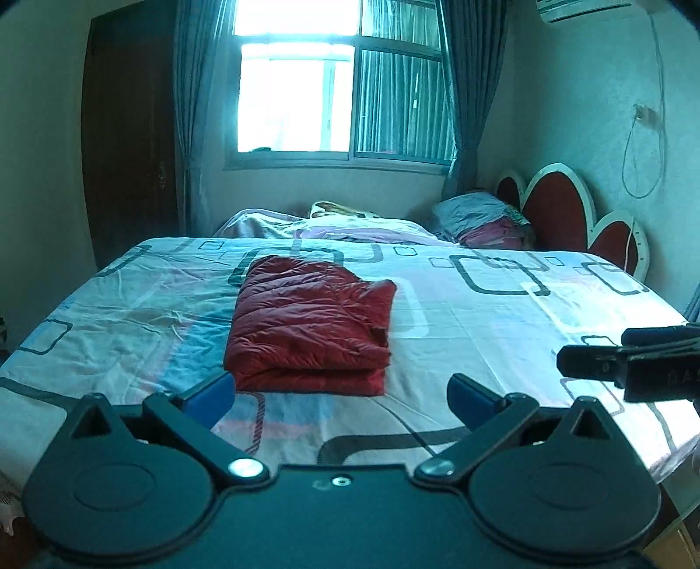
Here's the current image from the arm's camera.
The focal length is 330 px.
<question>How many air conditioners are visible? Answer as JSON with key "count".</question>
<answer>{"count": 1}</answer>
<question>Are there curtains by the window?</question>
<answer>Yes, curtains hang by the window.</answer>
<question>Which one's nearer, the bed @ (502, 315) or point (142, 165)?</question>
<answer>The bed @ (502, 315)</answer>
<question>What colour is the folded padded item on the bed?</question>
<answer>Dark red</answer>
